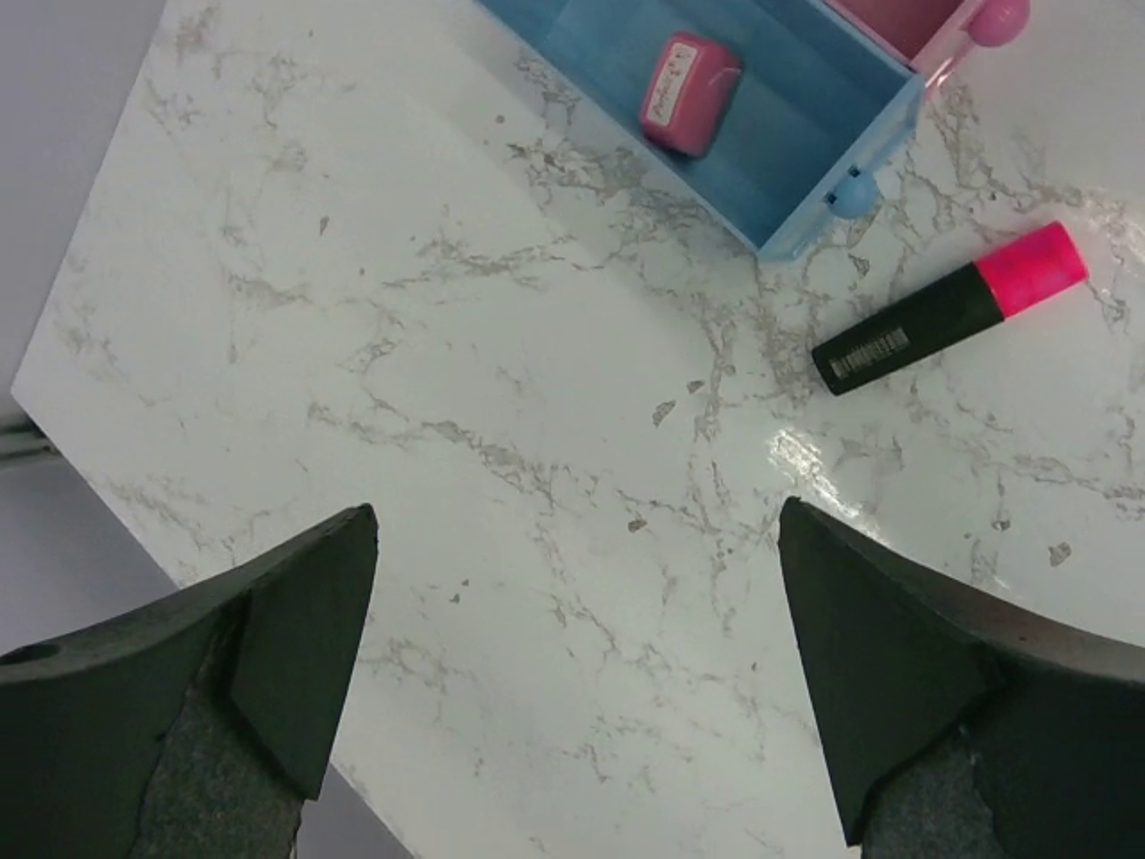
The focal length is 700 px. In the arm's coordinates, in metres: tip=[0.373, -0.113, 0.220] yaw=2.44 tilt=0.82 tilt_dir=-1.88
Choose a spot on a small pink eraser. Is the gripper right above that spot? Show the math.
Small pink eraser: at (689, 95)
Going straight down, the gripper lands at: (746, 416)
Gap right in the image ≈ -0.014 m
Gap up in the image ≈ 0.131 m
Image right, in the arm's axes = (cos(yaw), sin(yaw)) = (cos(2.44), sin(2.44)) = (-0.764, 0.645)
Image up, in the arm's axes = (-sin(yaw), cos(yaw)) = (-0.645, -0.764)
Move = gap right · image right + gap up · image up = -0.014 · (-0.764, 0.645) + 0.131 · (-0.645, -0.764) = (-0.074, -0.109) m
Goal = tip + move = (0.373, -0.113) + (-0.074, -0.109) = (0.299, -0.222) m
Distance to move = √((-0.074)² + (-0.109)²) = 0.132 m
Lined up (within 0.02 m)? 0.132 ≥ 0.02, so no
